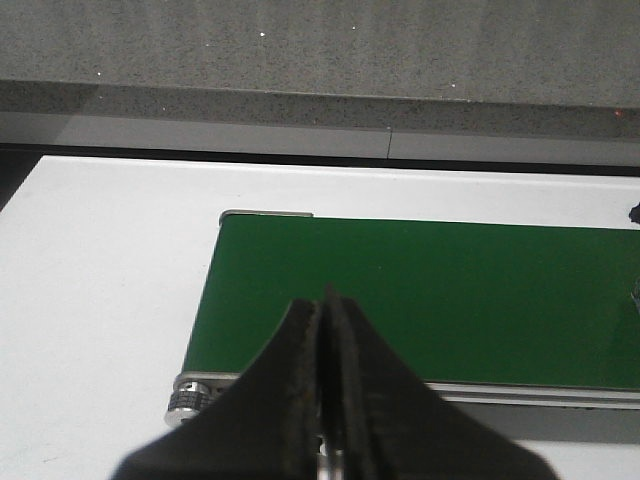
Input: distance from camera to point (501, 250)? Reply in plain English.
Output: 396 millimeters from the camera.
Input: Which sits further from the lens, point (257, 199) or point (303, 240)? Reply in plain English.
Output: Point (257, 199), I'd say.
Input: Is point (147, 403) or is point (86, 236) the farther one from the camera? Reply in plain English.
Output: That would be point (86, 236).
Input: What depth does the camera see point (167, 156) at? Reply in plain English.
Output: It's 592 millimeters away.
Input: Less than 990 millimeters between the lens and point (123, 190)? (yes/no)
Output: yes
